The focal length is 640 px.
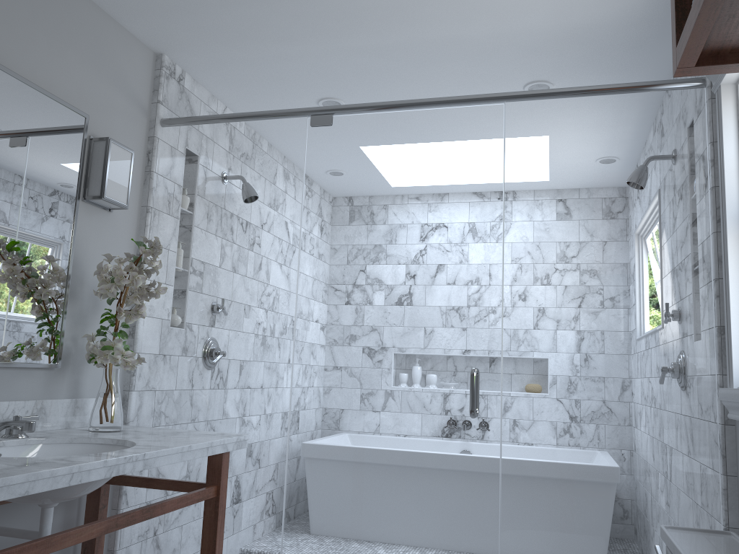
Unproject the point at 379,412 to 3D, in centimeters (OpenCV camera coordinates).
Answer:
(10, 135, 639)

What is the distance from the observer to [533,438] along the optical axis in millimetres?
6054

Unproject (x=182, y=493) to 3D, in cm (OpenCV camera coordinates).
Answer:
(-148, 171, 507)

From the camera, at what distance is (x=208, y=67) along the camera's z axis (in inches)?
121

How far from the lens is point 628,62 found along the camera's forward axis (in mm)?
2850

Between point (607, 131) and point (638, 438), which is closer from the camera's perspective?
point (638, 438)

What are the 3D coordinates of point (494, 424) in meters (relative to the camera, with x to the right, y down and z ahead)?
(1.20, 1.41, 6.13)

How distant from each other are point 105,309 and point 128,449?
911 millimetres

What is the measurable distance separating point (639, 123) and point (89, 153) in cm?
588

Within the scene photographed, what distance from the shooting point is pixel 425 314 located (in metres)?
6.83

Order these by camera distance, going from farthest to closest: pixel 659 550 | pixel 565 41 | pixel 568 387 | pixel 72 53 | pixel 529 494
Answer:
pixel 568 387 → pixel 529 494 → pixel 565 41 → pixel 72 53 → pixel 659 550

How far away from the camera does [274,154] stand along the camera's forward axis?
7.38 meters

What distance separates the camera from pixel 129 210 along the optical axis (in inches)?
109

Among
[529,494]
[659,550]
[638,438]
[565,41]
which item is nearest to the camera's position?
[659,550]

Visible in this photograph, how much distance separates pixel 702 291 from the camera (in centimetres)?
502

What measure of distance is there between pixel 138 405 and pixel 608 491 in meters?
3.91

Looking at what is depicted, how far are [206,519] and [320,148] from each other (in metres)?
5.51

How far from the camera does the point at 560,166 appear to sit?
7138mm

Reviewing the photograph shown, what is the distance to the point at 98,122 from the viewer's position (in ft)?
8.47

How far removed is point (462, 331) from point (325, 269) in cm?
176

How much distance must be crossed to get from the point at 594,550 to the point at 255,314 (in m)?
3.59

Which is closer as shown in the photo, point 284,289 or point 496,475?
point 496,475

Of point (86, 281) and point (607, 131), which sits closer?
point (86, 281)
